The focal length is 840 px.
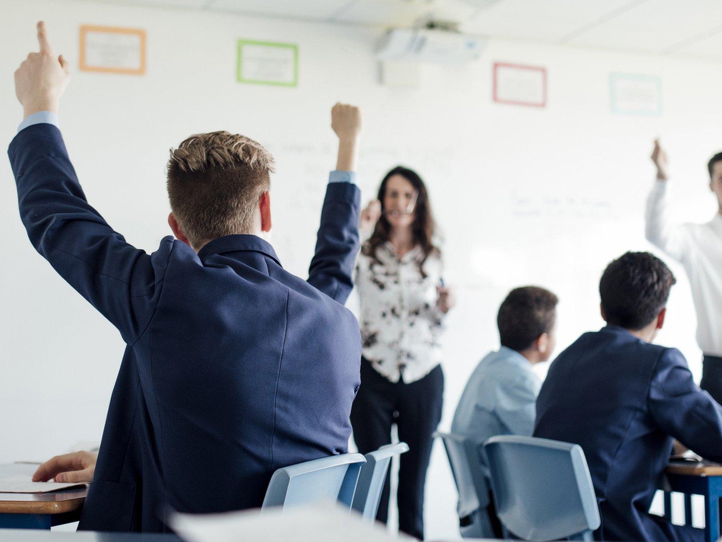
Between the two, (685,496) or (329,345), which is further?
(685,496)

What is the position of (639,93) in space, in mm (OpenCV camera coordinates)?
(1572, -999, 4694)

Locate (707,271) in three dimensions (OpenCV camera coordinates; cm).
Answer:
(141, 0, 338)

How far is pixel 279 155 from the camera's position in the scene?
4.05m

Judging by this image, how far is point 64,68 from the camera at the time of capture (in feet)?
4.63

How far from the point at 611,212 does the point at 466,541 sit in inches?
158

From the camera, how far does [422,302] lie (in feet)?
11.3

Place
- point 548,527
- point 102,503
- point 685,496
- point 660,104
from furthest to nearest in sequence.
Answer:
point 660,104 > point 685,496 > point 548,527 > point 102,503

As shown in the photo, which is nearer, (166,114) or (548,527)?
(548,527)

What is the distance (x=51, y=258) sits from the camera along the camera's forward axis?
1.25 metres

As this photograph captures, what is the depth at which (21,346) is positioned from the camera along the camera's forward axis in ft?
12.2

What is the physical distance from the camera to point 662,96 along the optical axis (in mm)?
4738

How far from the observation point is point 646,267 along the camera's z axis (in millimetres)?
2155

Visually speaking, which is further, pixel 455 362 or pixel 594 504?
pixel 455 362

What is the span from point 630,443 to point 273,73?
2.72 m

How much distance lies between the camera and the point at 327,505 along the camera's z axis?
24.7 inches

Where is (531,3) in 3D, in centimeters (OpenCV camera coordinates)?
(81, -126, 393)

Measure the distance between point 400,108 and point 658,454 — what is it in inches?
104

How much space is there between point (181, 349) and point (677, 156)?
4161 millimetres

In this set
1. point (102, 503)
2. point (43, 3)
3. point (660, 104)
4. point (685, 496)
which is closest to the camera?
point (102, 503)

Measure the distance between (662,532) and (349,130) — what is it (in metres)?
1.23

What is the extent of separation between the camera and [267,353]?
4.07 ft

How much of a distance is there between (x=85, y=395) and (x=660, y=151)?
2659mm
